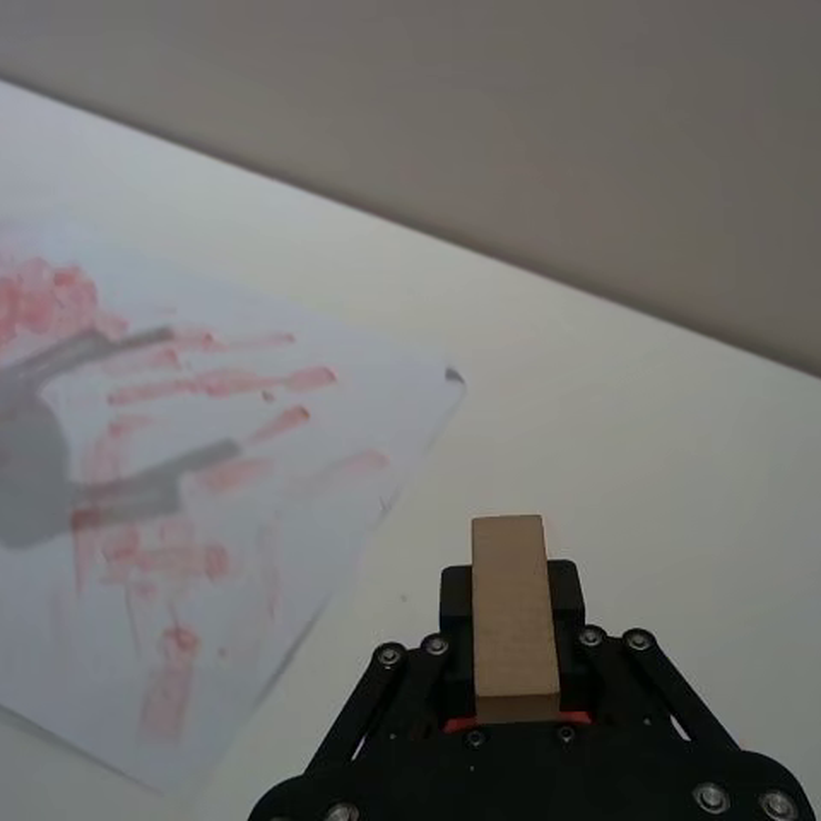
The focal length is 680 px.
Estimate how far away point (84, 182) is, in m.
0.405
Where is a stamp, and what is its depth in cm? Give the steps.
Pixel: (513, 609)
Edge pixels: (472, 618), (551, 616)
Span in pixels = √((551 - 472)² + (618 - 616)²) = 79 px
True span ≈ 1.7 cm
Distance from the camera = focal length · true span / span in pixels = 680 · 1.7 / 79 = 14.6 cm
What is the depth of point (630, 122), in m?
0.341
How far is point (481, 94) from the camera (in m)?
0.364
